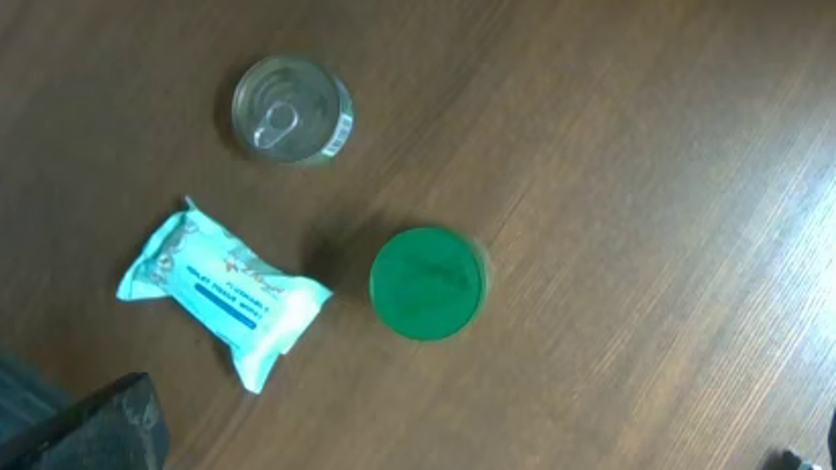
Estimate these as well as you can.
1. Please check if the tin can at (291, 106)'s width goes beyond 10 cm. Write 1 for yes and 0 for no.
0
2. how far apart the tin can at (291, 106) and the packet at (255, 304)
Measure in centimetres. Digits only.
13.3
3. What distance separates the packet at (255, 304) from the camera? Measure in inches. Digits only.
17.0
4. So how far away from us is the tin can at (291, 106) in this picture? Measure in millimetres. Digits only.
446
